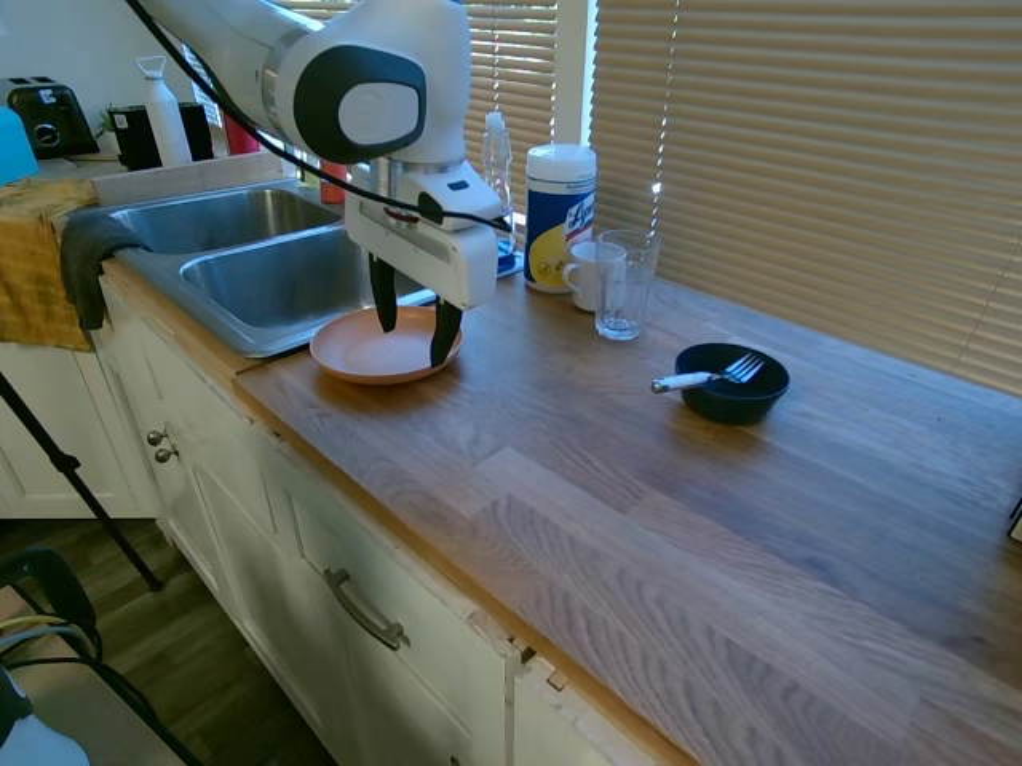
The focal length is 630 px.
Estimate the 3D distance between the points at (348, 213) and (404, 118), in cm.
20.1
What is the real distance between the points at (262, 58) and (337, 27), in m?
0.063
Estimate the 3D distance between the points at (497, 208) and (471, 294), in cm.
7.9
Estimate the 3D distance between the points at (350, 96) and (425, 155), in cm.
9.9
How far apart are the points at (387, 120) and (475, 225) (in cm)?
11.4
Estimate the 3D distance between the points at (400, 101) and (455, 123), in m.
0.077
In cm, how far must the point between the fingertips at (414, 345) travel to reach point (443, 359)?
5.0
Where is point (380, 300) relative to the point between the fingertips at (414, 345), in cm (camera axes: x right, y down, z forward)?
-3.6, -4.9, -0.6
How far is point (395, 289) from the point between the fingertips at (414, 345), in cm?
6.5
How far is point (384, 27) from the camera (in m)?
0.460
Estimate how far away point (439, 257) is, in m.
0.582
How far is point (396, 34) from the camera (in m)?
0.466
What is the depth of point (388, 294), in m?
0.688
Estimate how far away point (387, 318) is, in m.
0.704
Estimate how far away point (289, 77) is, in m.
0.440
